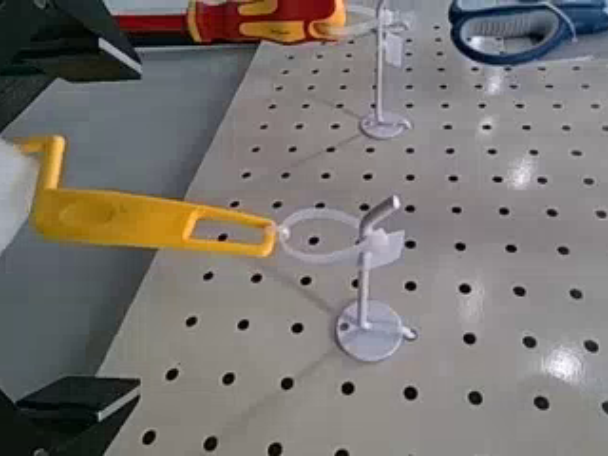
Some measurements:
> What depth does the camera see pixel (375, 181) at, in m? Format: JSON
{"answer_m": 0.277}
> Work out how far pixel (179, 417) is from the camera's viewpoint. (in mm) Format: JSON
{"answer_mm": 193}
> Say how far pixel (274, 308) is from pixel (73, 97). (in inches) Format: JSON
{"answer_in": 15.6}
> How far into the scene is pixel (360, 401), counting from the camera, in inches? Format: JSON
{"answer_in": 7.3}
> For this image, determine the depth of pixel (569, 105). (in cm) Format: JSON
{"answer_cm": 30.5}
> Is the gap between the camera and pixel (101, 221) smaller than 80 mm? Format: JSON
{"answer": false}
